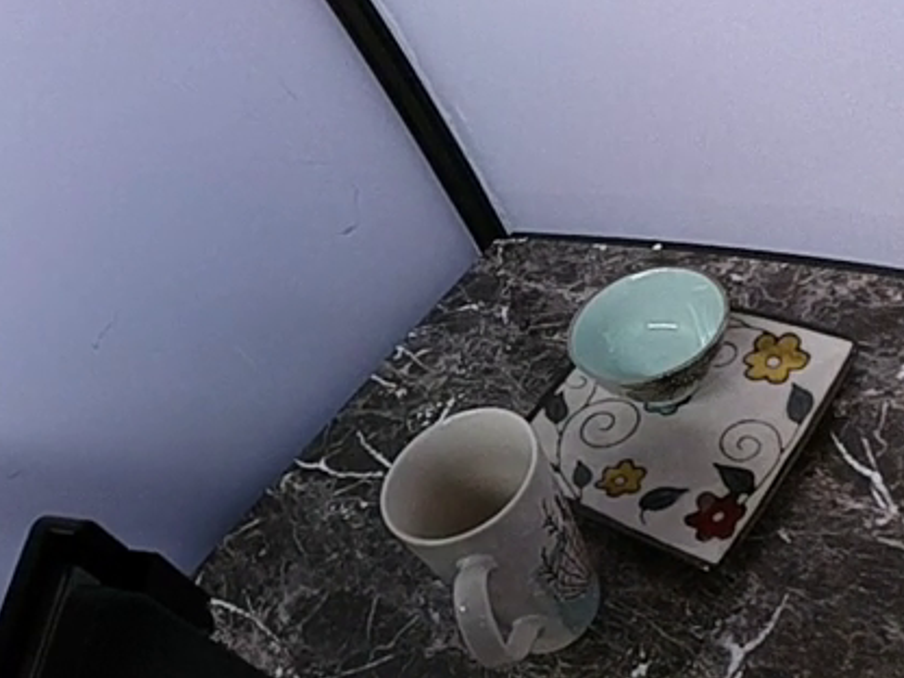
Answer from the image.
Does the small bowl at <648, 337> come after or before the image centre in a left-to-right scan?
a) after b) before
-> a
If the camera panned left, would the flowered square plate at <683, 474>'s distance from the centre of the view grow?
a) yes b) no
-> a
